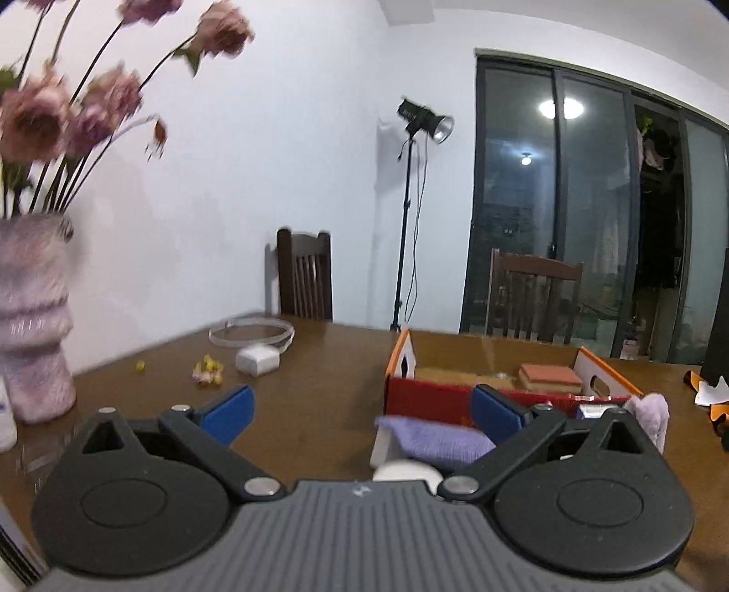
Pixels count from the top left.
I'd like to know the distance between the brown block at pixel (549, 378) and the white charger at pixel (258, 360). [centimeters] Roughly is fine. Format: JSON
Answer:
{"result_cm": 45}
Range to the white charger at pixel (258, 360) (centimeters)? Roughly is fine. Format: JSON
Answer:
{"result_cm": 49}
the depth at the wooden table at pixel (319, 387) (centimeters)? Roughly is fine. Format: JSON
Answer:
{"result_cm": 48}
What depth does the camera see the folded purple cloth at pixel (438, 440) at (centimeters)? Roughly is fine. Format: JSON
Answer:
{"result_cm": 28}
Please identify which of the cardboard box at pixel (428, 396) and point (545, 125) is nearest the camera. Format: JSON
Answer:
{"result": "cardboard box at pixel (428, 396)"}
